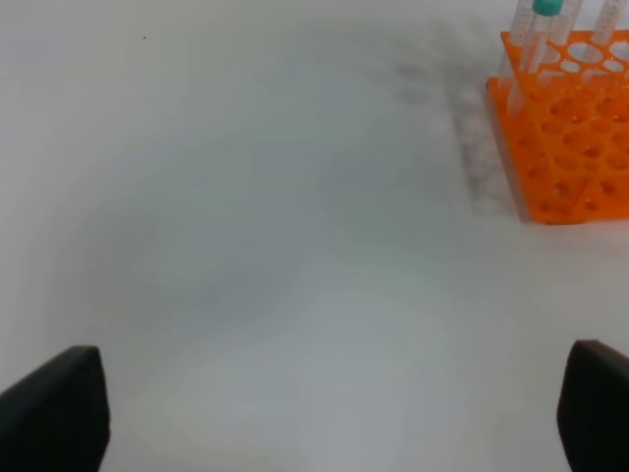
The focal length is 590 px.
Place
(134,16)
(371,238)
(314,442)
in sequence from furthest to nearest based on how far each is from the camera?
1. (134,16)
2. (371,238)
3. (314,442)

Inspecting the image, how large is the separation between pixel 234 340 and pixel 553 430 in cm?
17.9

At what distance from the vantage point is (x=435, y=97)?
0.487 metres

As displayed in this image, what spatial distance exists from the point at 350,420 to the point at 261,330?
0.239ft

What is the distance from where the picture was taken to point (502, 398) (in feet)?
1.067

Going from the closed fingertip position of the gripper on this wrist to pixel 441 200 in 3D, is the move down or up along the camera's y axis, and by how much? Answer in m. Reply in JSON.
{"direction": "up", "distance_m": 0.058}

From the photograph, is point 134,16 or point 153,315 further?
point 134,16

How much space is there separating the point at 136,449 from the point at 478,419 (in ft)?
0.581

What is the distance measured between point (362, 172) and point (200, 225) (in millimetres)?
122

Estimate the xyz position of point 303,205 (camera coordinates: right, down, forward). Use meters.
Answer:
(-0.013, -0.024, 0.410)

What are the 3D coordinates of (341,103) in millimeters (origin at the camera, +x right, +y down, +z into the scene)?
(16, -110, 479)

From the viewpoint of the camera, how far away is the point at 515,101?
438 mm

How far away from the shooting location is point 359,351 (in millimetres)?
341

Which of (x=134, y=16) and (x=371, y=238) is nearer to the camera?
(x=371, y=238)

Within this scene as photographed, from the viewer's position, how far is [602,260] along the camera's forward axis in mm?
387

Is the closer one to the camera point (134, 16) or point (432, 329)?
point (432, 329)

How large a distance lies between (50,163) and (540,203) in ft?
1.121

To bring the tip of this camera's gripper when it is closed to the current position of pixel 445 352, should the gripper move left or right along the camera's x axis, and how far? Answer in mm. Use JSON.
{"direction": "right", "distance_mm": 67}

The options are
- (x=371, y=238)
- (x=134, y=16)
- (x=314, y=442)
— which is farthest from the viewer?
(x=134, y=16)

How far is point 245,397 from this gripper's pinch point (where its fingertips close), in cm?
21.0

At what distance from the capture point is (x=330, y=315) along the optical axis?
0.355m

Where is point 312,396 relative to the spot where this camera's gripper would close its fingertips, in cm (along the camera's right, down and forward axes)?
(-0.9, 5.4, 19.9)

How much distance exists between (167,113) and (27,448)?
15.79 inches

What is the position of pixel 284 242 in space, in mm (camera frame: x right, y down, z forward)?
(-24, 1, 389)

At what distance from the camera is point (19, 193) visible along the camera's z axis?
0.410m

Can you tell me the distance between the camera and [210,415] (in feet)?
1.033

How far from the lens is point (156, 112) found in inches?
18.34
